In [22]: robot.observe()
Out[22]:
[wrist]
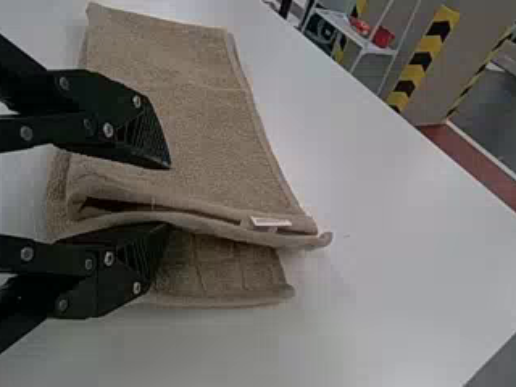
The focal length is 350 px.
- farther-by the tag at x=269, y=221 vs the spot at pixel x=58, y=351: 69 millimeters
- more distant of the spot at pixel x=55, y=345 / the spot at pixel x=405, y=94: The spot at pixel x=405, y=94
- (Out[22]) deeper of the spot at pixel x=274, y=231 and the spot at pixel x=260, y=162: The spot at pixel x=260, y=162
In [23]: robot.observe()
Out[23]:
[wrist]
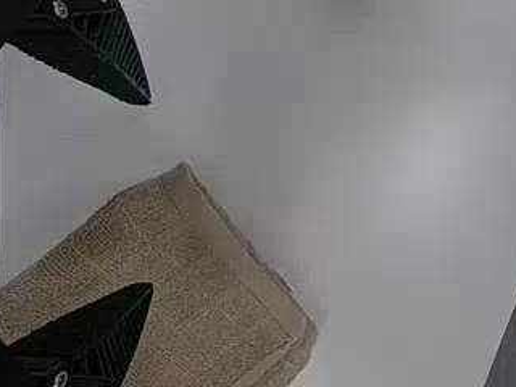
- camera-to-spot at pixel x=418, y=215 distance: 329 millimeters
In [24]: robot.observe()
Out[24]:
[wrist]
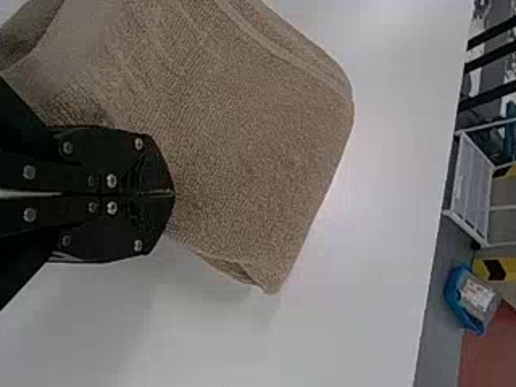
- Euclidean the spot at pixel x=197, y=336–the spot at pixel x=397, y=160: 261 millimeters
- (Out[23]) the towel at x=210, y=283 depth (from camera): 244 millimeters
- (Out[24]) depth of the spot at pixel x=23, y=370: 176 millimeters
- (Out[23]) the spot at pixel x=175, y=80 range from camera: 265 millimeters
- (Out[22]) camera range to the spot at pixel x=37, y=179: 264 millimeters
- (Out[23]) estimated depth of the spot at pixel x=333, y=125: 303 millimeters
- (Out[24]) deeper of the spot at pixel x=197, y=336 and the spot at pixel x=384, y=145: The spot at pixel x=384, y=145
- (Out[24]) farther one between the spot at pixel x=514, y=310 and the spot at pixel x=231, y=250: The spot at pixel x=514, y=310
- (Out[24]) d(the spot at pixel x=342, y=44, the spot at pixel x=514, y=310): 2503 millimeters
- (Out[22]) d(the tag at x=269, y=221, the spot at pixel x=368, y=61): 2405 millimeters
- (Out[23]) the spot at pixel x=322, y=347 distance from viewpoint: 297 millimeters
